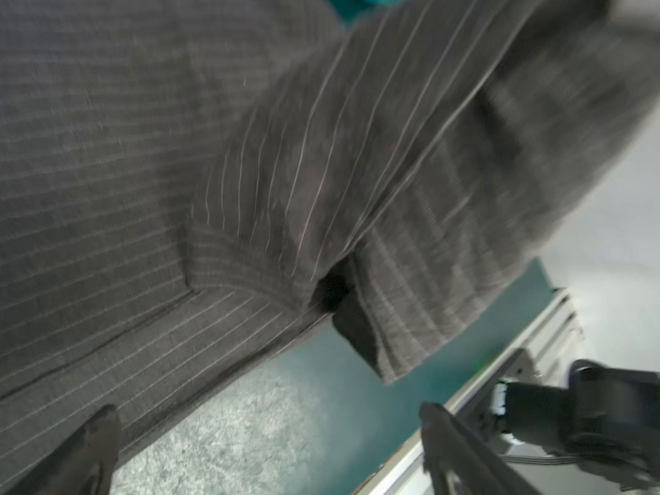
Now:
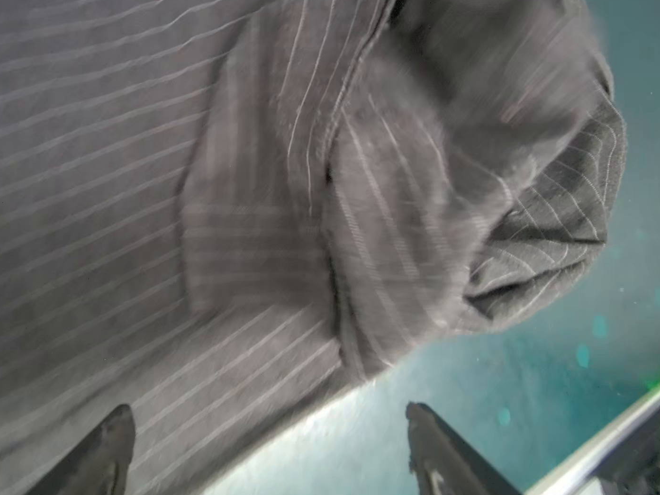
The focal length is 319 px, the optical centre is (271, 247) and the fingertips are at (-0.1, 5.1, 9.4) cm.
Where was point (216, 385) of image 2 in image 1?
[202, 336]
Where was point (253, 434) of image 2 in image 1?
[228, 371]
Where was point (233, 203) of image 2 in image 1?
[224, 231]
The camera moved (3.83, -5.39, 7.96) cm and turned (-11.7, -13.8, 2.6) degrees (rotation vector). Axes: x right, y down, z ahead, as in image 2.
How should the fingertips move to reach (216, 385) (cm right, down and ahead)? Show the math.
In image 1: (202, 336)
Lens distortion: small
With the camera's turn undone = (202, 336) rotated by (11.7, 13.8, -2.6) degrees = (284, 268)
Disparity in y = 268 - 385 = -117 px
Pixels from centre = 268 - 247 = 21 px
Depth = (focal length · move down - pixels from centre · move ahead) / disparity = (319 · (-5.39) - 21 · 7.96) / (-117) = (-1719.41 - 167.16) / (-117) = -1886.57 / (-117) = 16.1 cm
Right of the camera ≈ -2.8 cm
Down from the camera ≈ 6.5 cm
From the fingertips = (right, down, depth) - fingertips = (-2.8, 6.5, 16.1) - (-0.1, 5.1, 9.4) = (-2.7, 1.4, 6.7) cm
Is that point where the fingertips would close? no
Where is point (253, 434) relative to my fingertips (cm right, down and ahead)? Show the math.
In image 1: (228, 371)
Lens distortion: small
With the camera's turn undone = (228, 371) rotated by (11.7, 13.8, -2.6) degrees = (310, 300)
Disparity in y = 300 - 434 = -134 px
Pixels from centre = 300 - 247 = 53 px
Depth = (focal length · move down - pixels from centre · move ahead) / disparity = (319 · (-5.39) - 53 · 7.96) / (-134) = (-1719.41 - 421.88) / (-134) = -2141.29 / (-134) = 16.0 cm
Right of the camera ≈ -0.9 cm
Down from the camera ≈ 8.8 cm
From the fingertips = (right, down, depth) - fingertips = (-0.9, 8.8, 16.0) - (-0.1, 5.1, 9.4) = (-0.8, 3.7, 6.6) cm
Is that point where the fingertips would close? no
